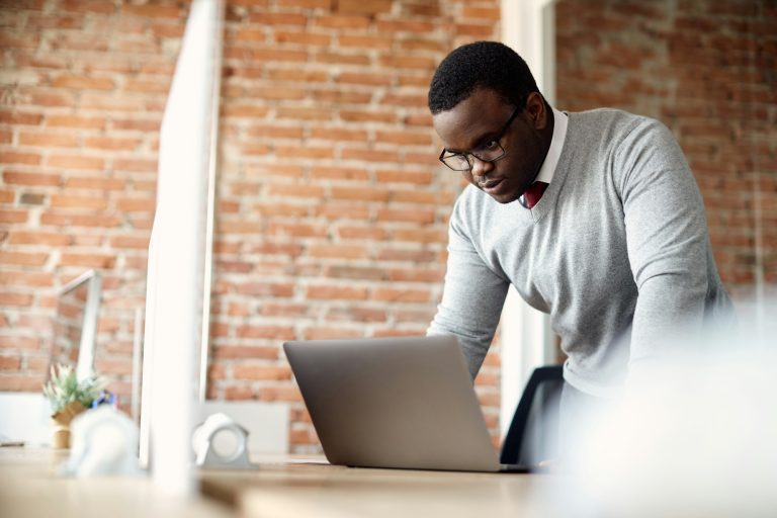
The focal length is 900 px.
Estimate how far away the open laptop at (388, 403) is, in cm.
132.5
